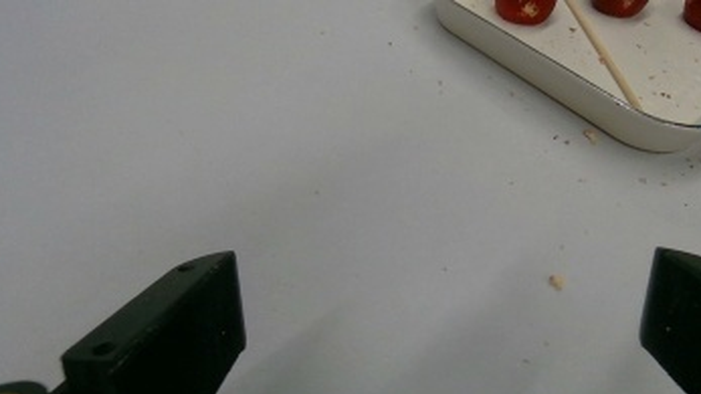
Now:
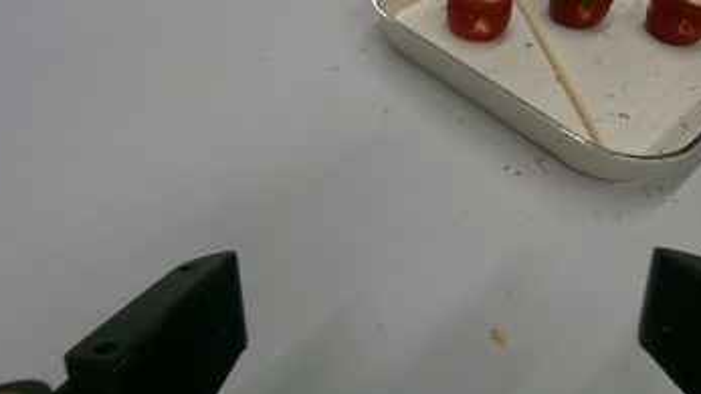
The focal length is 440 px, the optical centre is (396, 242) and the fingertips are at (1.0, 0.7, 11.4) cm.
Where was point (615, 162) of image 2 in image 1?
[660, 130]
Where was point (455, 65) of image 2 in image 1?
[506, 38]
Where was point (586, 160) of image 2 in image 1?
[632, 130]
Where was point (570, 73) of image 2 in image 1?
[613, 56]
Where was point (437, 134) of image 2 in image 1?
[488, 105]
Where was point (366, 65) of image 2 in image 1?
[418, 43]
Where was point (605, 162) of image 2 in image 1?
[651, 130]
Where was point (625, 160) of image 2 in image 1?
[670, 128]
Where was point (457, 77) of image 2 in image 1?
[507, 52]
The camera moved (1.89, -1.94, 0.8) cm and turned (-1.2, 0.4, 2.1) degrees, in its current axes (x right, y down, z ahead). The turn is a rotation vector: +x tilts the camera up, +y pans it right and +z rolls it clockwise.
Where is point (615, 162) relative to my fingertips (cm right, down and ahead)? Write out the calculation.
In image 1: (660, 130)
Lens distortion: small
Without the rotation = (660, 130) rotated by (1.2, -0.4, -2.1) degrees = (653, 111)
Parallax in y = 111 - 162 = -51 px
Pixels from centre = 111 - 242 = -131 px
Depth = (focal length * move down - pixels from centre * move ahead) / parallax = (440 * (-1.94) - (-131) * 0.8) / (-51) = (-853.6 - (-104.8)) / (-51) = -748.8 / (-51) = 14.7 cm
Right of the camera = (x - centre x) * depth / focal length = (615 - 396) * 14.7 / 440 = 7.3 cm
Down from the camera = (y - centre y) * depth / focal length = (162 - 242) * 14.7 / 440 = -2.7 cm
Offset = (right, down, depth) - fingertips = (7.3, -2.7, 14.7) - (1.0, 0.7, 11.4) = (6.3, -3.4, 3.3) cm
Is that point where the fingertips would close? no
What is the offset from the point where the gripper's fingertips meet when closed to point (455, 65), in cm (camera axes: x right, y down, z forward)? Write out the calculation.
In image 1: (506, 38)
Lens distortion: small
Without the rotation = (506, 38) rotated by (1.2, -0.4, -2.1) degrees = (496, 23)
Parallax in y = 23 - 65 = -42 px
Pixels from centre = 23 - 242 = -219 px
Depth = (focal length * move down - pixels from centre * move ahead) / parallax = (440 * (-1.94) - (-219) * 0.8) / (-42) = (-853.6 - (-175.2)) / (-42) = -678.4 / (-42) = 16.2 cm
Right of the camera = (x - centre x) * depth / focal length = (455 - 396) * 16.2 / 440 = 2.2 cm
Down from the camera = (y - centre y) * depth / focal length = (65 - 242) * 16.2 / 440 = -6.5 cm
Offset = (right, down, depth) - fingertips = (2.2, -6.5, 16.2) - (1.0, 0.7, 11.4) = (1.2, -7.2, 4.8) cm
Is that point where the fingertips would close? no
